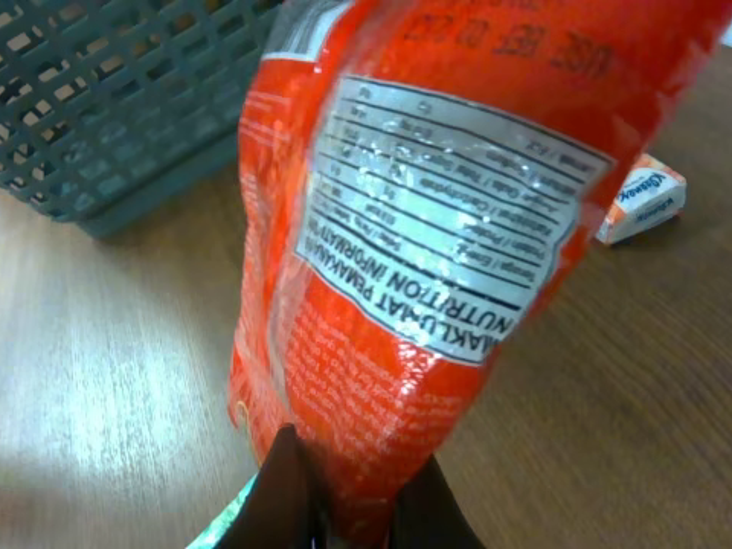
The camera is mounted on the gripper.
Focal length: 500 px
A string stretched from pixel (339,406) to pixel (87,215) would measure 52.4cm.
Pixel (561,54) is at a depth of 5.0cm.
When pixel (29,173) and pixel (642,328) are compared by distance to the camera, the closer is pixel (642,328).
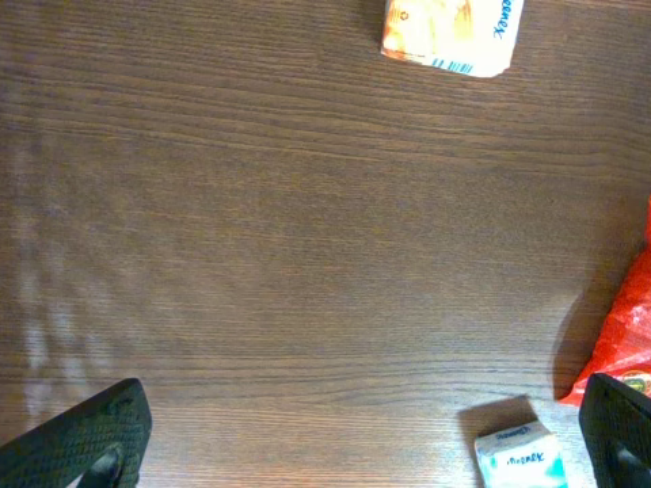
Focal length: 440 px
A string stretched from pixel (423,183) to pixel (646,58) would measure 16.5cm.
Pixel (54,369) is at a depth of 30.8cm.
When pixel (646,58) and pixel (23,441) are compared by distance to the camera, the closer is pixel (23,441).
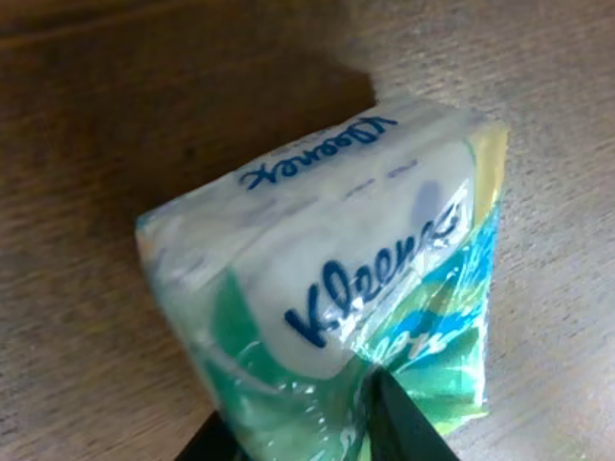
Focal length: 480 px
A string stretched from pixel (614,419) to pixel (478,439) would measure 10.5cm.
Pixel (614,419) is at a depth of 22.0cm.
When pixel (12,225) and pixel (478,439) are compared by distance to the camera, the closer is pixel (12,225).
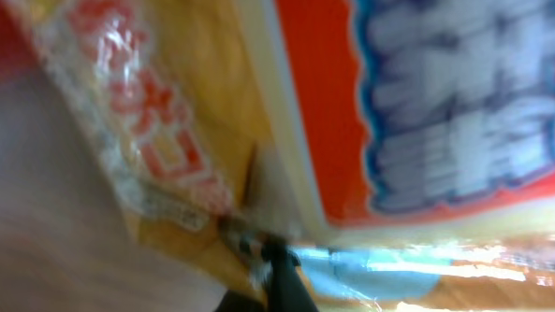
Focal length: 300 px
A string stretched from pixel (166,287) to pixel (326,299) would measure 5.1cm.
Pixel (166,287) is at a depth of 9.6cm.
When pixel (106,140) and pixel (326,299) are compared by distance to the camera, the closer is pixel (106,140).
